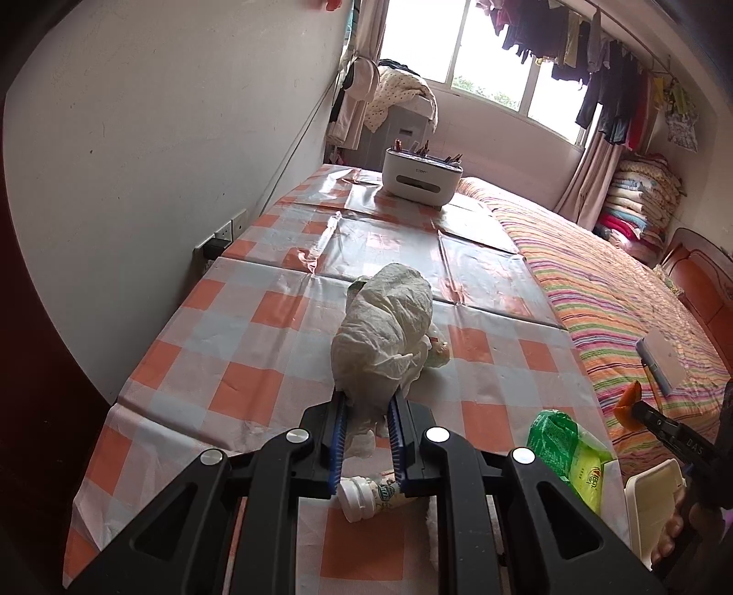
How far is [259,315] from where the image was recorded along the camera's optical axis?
0.961 feet

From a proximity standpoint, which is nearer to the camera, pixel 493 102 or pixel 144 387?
pixel 144 387

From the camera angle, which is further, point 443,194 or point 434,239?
point 443,194

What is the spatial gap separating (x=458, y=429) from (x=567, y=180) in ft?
9.90

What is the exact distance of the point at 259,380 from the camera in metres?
0.23

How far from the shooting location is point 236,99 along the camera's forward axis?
475 millimetres

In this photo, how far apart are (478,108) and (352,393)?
8.974 feet

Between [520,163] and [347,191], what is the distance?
2370 millimetres

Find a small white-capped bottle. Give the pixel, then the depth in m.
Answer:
(367,497), 0.150 m

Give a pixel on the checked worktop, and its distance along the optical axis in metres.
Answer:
[238, 348], 0.254 metres

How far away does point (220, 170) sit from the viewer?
0.55 meters

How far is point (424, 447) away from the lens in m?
0.07

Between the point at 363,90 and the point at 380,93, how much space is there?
44.0 cm

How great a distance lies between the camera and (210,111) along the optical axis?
1.356 feet

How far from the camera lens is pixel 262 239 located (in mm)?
414

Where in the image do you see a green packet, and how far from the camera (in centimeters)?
[566, 451], 19.4 centimeters

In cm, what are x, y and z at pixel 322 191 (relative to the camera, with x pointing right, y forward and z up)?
(-10.5, 63.0, 29.0)

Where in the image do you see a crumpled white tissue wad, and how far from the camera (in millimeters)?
(383,339), 106 millimeters

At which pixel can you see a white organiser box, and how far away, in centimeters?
(422, 176), 62.6 centimeters

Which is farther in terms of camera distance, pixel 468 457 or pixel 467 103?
pixel 467 103

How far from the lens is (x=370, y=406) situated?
0.10 metres

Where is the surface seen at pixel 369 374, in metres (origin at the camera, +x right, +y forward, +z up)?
(0.001, 0.098, -0.022)
